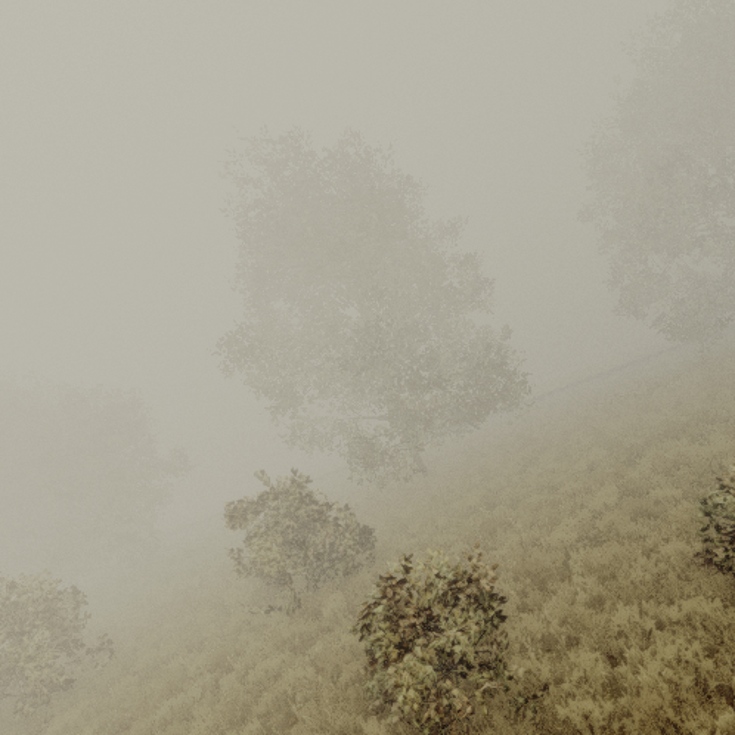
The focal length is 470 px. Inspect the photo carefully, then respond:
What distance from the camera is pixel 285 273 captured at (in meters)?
23.6

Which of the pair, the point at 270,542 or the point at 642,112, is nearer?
the point at 270,542

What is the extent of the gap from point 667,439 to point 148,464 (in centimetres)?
3267

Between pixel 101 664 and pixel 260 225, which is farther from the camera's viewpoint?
pixel 260 225

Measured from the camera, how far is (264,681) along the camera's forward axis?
8317 millimetres

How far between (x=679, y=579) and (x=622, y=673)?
2.51 meters

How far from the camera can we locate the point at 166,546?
34.0 m

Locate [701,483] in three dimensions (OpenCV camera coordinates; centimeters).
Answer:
(745, 259, 1012)

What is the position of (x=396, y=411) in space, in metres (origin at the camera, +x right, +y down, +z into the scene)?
(1.28, 1.93, 20.35)

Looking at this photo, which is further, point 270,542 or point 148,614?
point 148,614

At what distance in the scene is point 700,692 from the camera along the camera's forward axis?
4.58 metres

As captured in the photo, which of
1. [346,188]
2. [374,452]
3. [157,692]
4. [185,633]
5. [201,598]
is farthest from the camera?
[346,188]

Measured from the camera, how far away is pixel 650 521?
8.83 m

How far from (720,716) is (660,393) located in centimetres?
2007

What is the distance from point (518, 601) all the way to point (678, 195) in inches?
1000

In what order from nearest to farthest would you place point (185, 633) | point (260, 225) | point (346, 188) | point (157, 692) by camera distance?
point (157, 692)
point (185, 633)
point (346, 188)
point (260, 225)

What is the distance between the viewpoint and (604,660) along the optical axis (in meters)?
5.79

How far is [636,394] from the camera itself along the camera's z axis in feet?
75.3

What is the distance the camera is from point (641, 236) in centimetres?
2691

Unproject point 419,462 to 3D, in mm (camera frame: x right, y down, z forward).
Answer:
(2821, 5106, 24743)

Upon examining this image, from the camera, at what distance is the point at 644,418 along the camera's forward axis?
17930 mm
